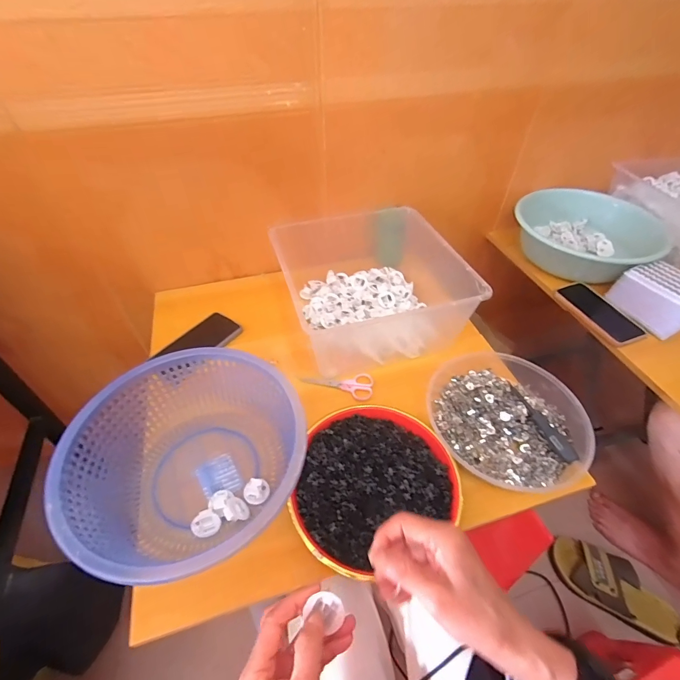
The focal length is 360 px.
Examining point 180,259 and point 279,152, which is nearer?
point 279,152

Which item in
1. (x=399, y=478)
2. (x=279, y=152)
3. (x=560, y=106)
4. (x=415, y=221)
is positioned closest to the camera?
(x=399, y=478)

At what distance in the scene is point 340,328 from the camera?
0.625 m

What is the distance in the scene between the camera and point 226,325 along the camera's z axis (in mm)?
724

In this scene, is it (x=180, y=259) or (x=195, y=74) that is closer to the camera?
(x=195, y=74)

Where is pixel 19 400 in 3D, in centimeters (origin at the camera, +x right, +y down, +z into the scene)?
(-65.1, 12.4, 73.7)

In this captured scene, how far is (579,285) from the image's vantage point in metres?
0.776

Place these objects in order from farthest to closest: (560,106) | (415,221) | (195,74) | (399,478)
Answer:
(560,106) → (415,221) → (195,74) → (399,478)

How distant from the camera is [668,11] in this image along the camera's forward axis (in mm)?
740

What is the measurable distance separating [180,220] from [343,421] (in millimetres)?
512

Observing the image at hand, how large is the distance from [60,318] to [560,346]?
4.229ft

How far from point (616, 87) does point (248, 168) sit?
3.167ft

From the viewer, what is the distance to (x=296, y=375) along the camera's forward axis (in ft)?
2.020

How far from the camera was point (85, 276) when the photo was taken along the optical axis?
75.1cm

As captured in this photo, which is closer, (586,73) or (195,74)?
(195,74)

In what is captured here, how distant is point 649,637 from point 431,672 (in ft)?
2.085

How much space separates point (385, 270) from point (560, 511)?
780 millimetres

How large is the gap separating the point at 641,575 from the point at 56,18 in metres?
1.501

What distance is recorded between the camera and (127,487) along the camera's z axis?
47.9 cm

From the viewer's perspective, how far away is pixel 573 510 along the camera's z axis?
948 millimetres

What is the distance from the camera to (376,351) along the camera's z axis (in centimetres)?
63.2

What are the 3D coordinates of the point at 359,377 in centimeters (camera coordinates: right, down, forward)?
(3.2, 6.3, 60.8)

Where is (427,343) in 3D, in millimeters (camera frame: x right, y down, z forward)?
(154, 7, 637)
